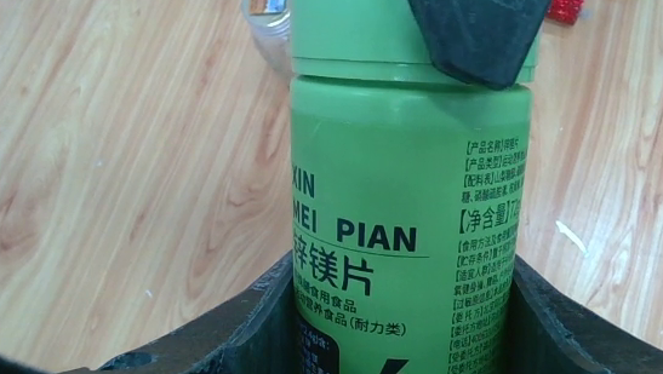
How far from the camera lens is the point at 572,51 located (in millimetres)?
400

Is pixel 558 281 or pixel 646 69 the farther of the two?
pixel 646 69

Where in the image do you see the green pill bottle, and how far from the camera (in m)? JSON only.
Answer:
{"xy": [407, 144], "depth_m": 0.088}

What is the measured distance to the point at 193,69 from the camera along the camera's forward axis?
484 mm

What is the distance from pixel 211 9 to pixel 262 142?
146mm

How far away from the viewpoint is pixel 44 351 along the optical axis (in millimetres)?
439

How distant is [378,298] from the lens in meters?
0.097

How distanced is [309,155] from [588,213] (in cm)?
32.6

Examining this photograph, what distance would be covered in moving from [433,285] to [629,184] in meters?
0.333

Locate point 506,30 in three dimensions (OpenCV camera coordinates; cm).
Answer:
(2.6, -2.3, 7.5)

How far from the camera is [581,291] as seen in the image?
0.348m

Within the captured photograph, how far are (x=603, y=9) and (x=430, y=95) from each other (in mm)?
401

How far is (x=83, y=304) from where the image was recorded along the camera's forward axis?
44.3cm

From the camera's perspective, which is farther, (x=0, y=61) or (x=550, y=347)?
(x=0, y=61)

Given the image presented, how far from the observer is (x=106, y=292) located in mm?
441

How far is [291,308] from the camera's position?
0.113m

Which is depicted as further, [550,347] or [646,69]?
[646,69]

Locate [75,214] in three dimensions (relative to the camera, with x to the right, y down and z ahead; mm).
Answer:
(-210, 24, 469)
